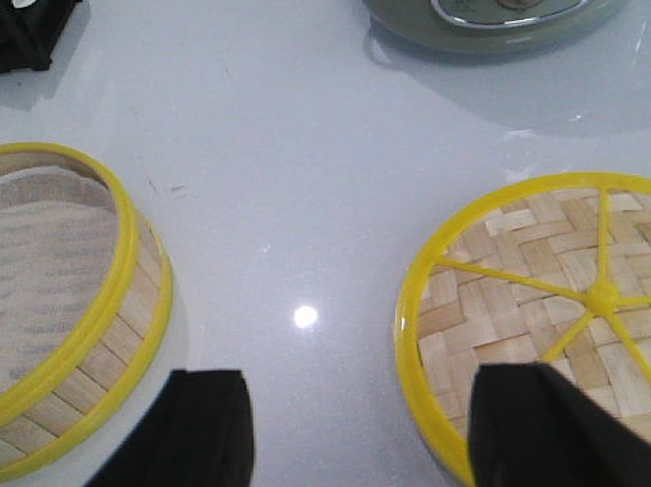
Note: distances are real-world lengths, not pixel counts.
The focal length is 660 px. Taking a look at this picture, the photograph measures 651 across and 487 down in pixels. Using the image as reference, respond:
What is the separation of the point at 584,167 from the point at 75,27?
1.664 ft

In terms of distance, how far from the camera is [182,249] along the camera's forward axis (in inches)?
18.59

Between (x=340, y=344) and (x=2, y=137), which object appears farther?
(x=2, y=137)

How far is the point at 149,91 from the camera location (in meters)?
0.584

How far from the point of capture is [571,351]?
13.11 inches

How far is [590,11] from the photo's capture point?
18.50 inches

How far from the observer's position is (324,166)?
492 millimetres

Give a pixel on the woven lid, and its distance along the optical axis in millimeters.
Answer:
(603, 320), 337 millimeters

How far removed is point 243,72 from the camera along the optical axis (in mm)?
575

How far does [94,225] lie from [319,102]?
0.200m

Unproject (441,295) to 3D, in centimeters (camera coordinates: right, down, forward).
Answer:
(6.8, 3.0, 38.4)

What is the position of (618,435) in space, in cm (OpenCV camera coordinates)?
(3.8, 2.5, 8.5)

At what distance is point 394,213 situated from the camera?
17.88 inches

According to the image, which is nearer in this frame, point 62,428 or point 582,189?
point 62,428

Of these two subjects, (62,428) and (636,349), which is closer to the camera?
(636,349)

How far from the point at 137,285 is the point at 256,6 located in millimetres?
343

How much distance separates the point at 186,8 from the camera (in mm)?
649

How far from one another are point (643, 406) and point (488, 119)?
0.244 meters
